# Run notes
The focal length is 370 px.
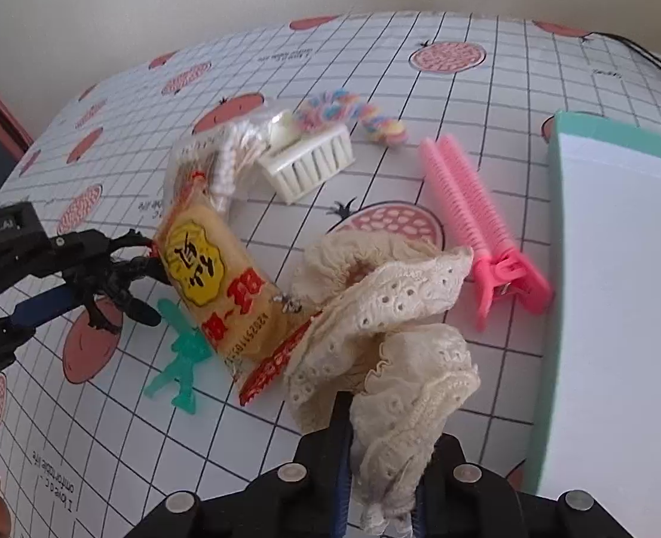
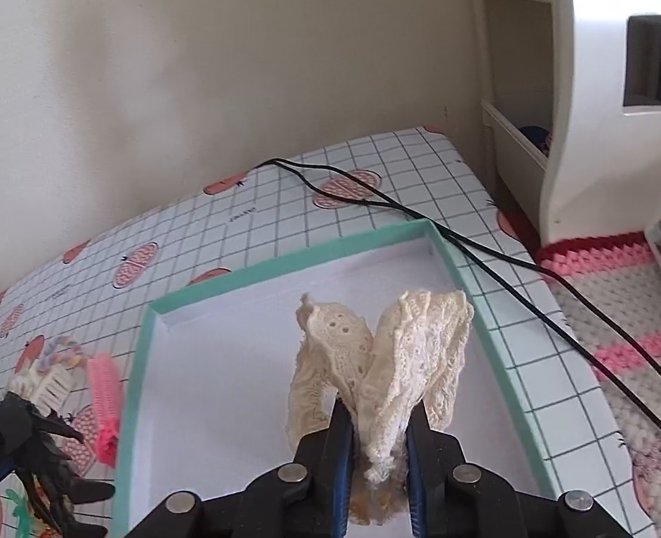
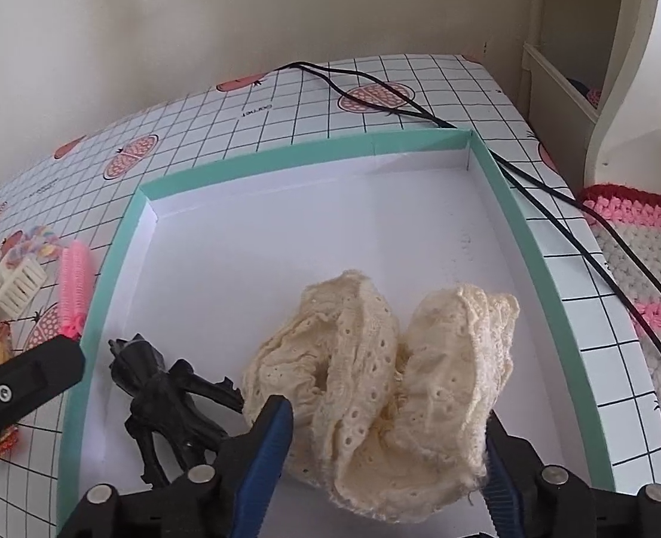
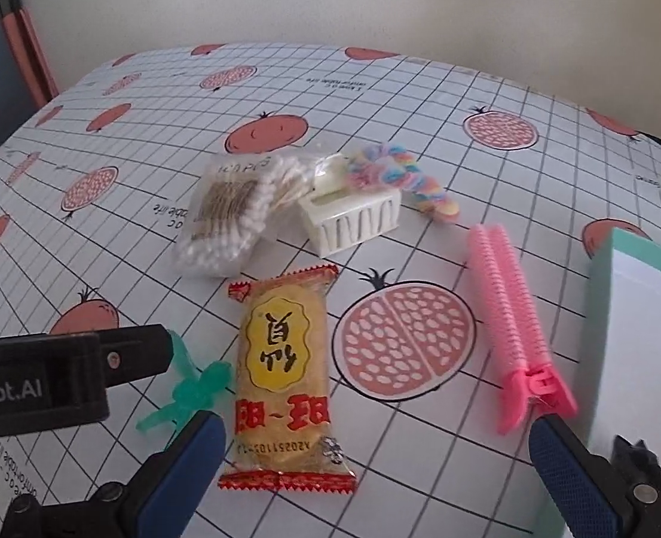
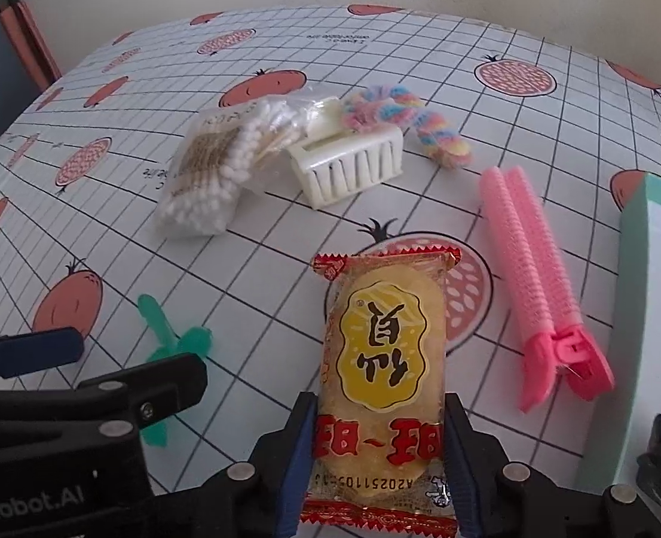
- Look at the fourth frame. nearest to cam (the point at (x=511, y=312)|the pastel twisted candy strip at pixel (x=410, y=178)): the point at (x=511, y=312)
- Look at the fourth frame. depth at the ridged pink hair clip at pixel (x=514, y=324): 14.5 cm
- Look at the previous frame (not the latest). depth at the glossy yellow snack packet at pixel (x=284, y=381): 13.9 cm
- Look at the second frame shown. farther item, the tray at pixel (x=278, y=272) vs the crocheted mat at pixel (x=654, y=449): the tray
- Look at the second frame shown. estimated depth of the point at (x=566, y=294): 21.2 cm
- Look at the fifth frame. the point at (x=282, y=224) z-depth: 18.3 cm
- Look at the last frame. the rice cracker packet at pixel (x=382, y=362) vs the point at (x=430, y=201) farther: the point at (x=430, y=201)
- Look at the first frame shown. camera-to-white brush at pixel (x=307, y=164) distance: 20.2 cm
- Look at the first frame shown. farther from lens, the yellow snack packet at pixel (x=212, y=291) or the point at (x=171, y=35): the point at (x=171, y=35)
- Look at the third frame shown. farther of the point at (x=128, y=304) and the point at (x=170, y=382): the point at (x=128, y=304)
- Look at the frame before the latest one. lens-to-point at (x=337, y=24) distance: 45.7 cm
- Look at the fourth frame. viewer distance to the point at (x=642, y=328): 15.1 cm
